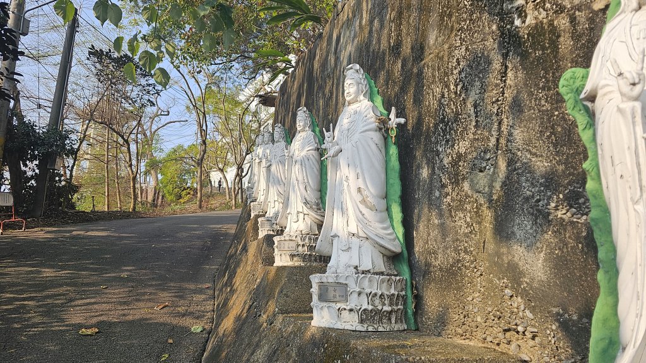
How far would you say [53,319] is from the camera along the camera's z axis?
5.93 metres

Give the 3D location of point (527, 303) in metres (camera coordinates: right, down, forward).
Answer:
(1.07, 0.64, 2.66)

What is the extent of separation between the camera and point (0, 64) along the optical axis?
31.8 ft

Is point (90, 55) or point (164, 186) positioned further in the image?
point (164, 186)

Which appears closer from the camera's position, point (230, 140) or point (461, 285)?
point (461, 285)

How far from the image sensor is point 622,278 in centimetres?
192

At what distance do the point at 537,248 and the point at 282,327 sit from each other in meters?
2.12

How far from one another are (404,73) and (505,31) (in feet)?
3.36

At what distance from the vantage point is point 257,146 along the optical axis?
9.82 m

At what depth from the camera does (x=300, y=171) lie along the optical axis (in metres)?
5.25

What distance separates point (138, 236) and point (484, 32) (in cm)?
903

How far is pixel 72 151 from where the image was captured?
1338cm

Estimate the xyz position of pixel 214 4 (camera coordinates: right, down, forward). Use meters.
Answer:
(-0.74, -1.21, 3.46)

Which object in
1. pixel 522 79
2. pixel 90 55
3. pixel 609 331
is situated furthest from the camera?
pixel 90 55

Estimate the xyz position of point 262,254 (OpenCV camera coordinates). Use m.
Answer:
(-0.71, 0.86, 5.99)

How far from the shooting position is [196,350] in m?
5.55

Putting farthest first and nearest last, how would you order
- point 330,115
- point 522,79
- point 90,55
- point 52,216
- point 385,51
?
point 90,55 → point 52,216 → point 330,115 → point 385,51 → point 522,79

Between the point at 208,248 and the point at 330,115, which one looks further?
the point at 208,248

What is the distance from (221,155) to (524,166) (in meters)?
24.8

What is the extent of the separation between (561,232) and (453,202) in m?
0.81

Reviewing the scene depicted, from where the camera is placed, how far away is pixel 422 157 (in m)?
3.58

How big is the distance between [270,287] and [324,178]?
126 centimetres

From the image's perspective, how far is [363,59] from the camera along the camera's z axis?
488 cm
